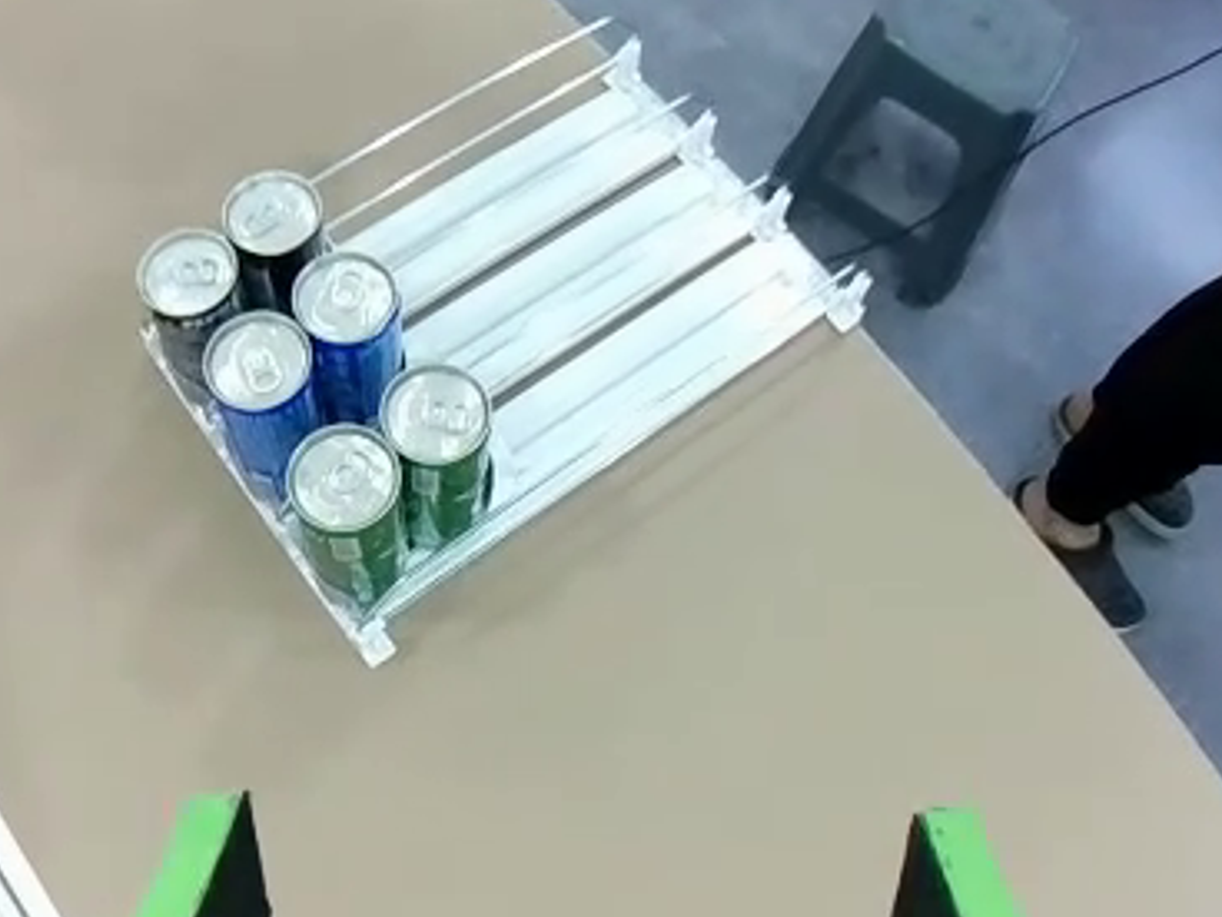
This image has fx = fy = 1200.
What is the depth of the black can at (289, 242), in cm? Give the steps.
Actual size ≈ 4.7 cm
Edges: (234, 242), (323, 242)
Size in the image = 323 - 234 = 89 px
Distance from the camera = focal length · actual size / size in the image = 1200 · 4.7 / 89 = 63.4 cm
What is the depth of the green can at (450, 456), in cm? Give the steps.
Actual size ≈ 4.2 cm
Edges: (400, 456), (489, 456)
Size in the image = 489 - 400 = 89 px
Distance from the camera = focal length · actual size / size in the image = 1200 · 4.2 / 89 = 56.6 cm
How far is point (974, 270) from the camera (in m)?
1.842
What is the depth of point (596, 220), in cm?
75.4
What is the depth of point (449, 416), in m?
0.550
